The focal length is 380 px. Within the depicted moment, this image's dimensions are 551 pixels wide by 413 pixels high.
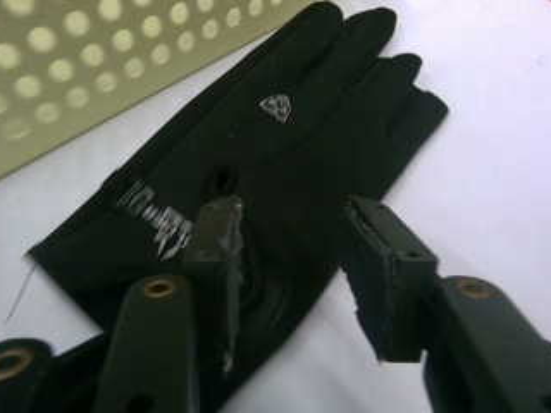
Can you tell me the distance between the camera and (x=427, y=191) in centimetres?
16.7

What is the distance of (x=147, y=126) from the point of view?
0.621ft

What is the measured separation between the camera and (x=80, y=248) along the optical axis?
0.475ft

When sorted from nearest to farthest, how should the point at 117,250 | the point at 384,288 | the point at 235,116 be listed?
the point at 384,288
the point at 117,250
the point at 235,116

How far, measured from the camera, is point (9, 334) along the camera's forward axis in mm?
139

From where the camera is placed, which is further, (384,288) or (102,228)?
(102,228)

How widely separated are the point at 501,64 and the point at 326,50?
0.315 feet

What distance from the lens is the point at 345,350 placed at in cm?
13.5

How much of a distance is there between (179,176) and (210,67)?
82 mm

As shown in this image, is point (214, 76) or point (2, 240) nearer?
point (2, 240)

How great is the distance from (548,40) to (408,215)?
0.15 metres

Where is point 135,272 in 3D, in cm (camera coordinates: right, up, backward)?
(-5.0, -2.4, -13.2)

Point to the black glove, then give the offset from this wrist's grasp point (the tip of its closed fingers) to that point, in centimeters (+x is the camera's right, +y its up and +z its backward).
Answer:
(267,162), offset (-0.8, 2.6, -5.1)

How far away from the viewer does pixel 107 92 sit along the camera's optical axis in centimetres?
18.0

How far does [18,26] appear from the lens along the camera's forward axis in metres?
0.14

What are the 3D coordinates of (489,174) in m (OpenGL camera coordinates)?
(0.096, 0.014, -0.172)

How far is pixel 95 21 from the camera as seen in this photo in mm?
153

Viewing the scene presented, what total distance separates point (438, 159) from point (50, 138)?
0.18 m
